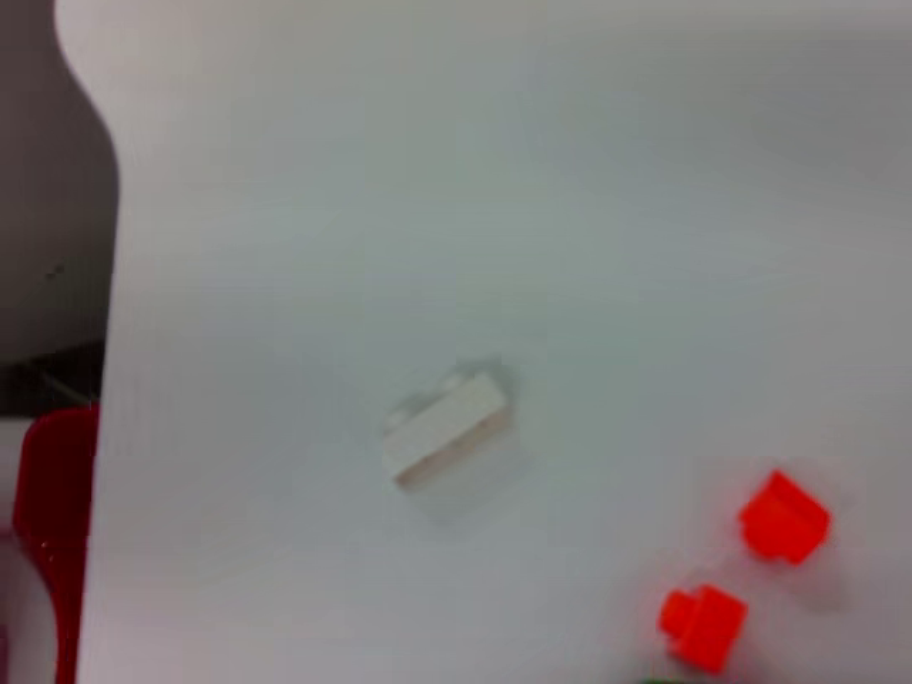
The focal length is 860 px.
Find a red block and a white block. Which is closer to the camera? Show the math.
Red block: pixel (701, 620), depth ≈ 18.1 cm
White block: pixel (470, 412), depth ≈ 20.5 cm
Depths: 18.1 < 20.5
Closer: red block
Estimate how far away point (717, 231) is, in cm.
22.2
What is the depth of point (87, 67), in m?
0.250
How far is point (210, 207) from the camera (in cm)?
23.3
